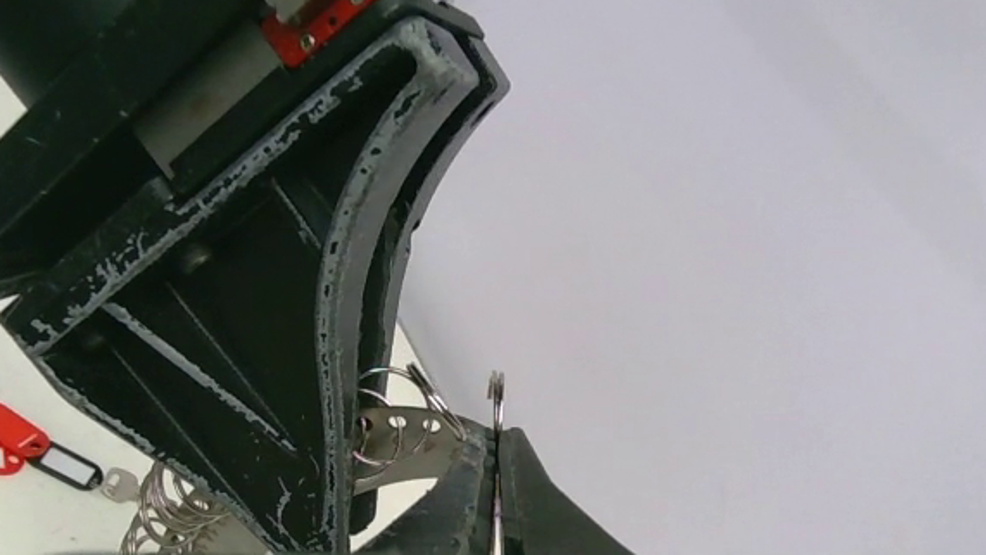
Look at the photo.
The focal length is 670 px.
Along the gripper's forward direction, how far do the fingertips have left to the bare silver key at column 120, row 486?
14.2 cm
Are my finger tips less than 28 cm off from the red tag at column 2, row 422?
no
Is the bare silver key at column 120, row 486 right of the gripper or left of it?
left
